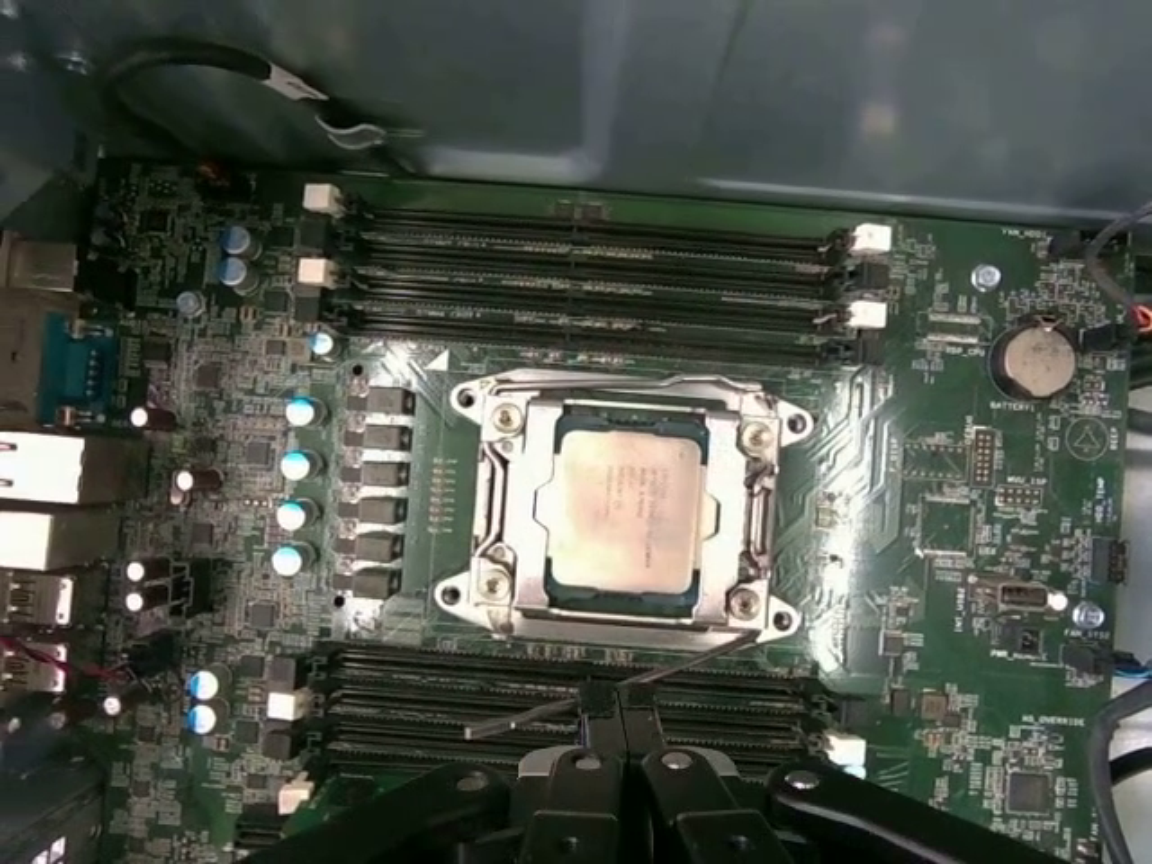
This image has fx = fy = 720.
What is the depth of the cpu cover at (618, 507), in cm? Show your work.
Real size ~ 8.2 cm
Edge pixels: (477, 497), (772, 519)
Apparent size = sqrt((772 - 477)**2 + (519 - 497)**2) = 296 px
Distance from the camera = focal length * real size / apparent size = 720 * 8.2 / 296 = 19.9 cm
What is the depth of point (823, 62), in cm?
13.8
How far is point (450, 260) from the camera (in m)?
0.202
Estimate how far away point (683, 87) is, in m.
0.152
